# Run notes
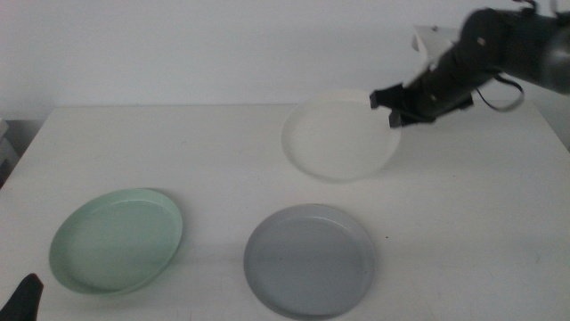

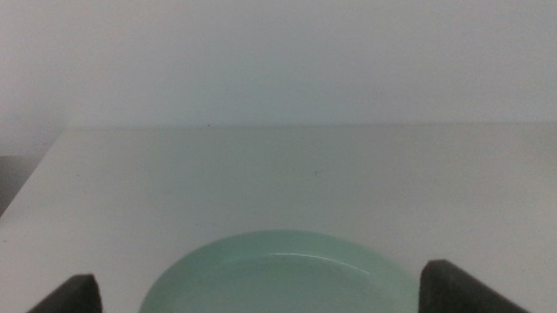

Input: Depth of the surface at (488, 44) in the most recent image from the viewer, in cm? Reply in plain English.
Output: Its depth is about 61.8 cm.
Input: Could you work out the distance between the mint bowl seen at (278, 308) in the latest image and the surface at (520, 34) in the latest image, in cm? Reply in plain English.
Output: roughly 44.4 cm
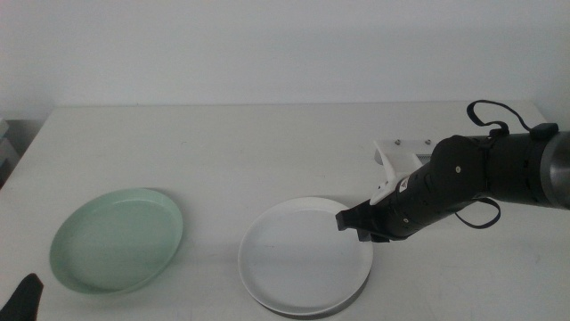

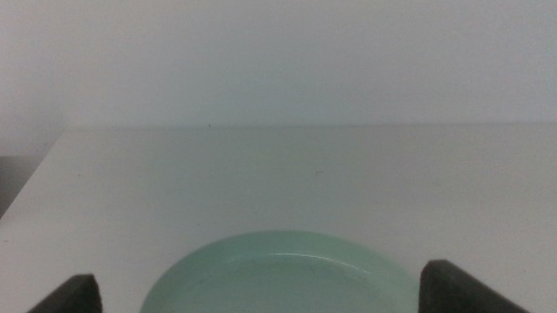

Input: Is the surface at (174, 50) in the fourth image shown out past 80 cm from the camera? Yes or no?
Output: No
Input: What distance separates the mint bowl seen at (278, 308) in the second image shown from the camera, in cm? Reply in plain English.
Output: It's roughly 35.7 cm from the lens.
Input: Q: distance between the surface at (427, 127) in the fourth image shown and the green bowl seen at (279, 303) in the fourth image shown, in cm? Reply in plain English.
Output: 37.3 cm
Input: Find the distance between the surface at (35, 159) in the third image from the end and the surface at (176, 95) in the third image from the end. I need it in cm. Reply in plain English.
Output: The distance is about 20.4 cm.
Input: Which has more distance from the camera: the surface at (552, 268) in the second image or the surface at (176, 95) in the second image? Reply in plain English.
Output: The surface at (176, 95) in the second image is deeper.
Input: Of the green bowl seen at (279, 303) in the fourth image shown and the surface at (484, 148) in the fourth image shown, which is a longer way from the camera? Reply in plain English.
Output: The more distant is the surface at (484, 148) in the fourth image shown.
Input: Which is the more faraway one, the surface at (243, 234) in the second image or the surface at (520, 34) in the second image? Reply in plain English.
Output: The surface at (520, 34) in the second image is further.
